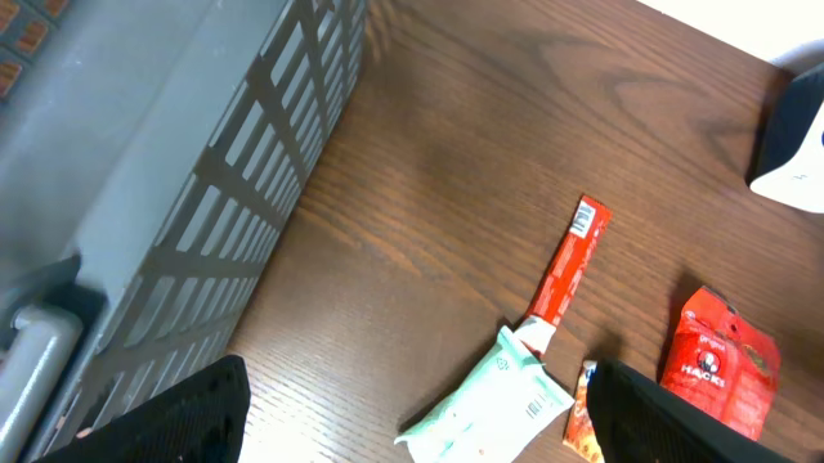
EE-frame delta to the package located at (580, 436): 135 mm right / 228 mm down / 161 mm forward
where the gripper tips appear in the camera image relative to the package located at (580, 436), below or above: above
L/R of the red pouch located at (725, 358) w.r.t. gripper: right
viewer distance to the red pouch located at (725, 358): 338 mm
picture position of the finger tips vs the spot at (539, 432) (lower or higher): higher
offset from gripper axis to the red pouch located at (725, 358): 254 mm right / 169 mm down
